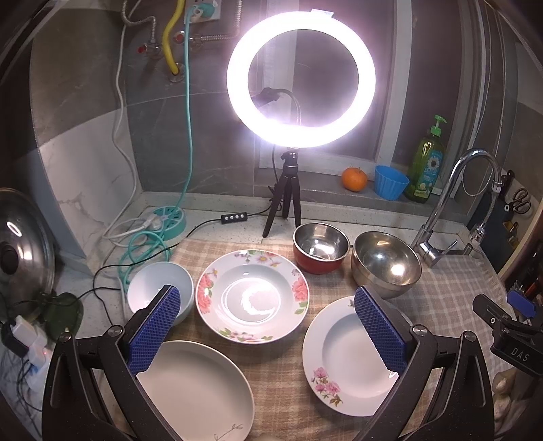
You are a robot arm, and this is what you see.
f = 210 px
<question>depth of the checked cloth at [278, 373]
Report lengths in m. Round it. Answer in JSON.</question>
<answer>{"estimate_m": 0.24}</answer>
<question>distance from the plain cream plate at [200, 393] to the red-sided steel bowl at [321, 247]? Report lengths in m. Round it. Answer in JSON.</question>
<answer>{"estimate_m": 0.35}</answer>
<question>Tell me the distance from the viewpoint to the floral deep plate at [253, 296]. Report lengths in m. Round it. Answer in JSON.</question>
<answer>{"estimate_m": 0.34}</answer>
